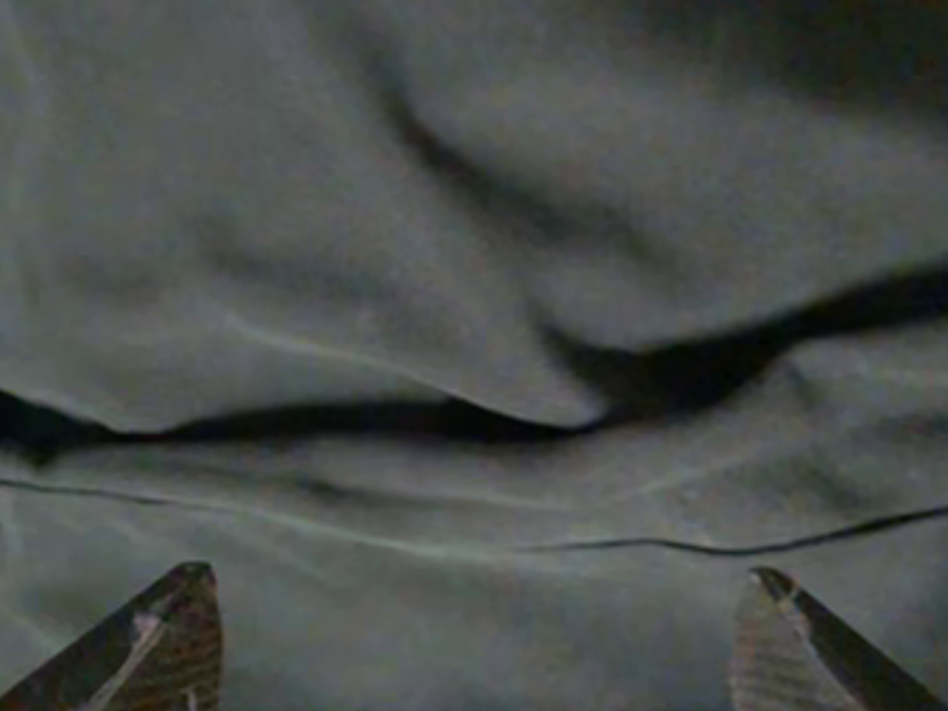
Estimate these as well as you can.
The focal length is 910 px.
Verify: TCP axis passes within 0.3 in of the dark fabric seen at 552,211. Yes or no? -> No
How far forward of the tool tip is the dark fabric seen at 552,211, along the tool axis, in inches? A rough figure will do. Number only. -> 4
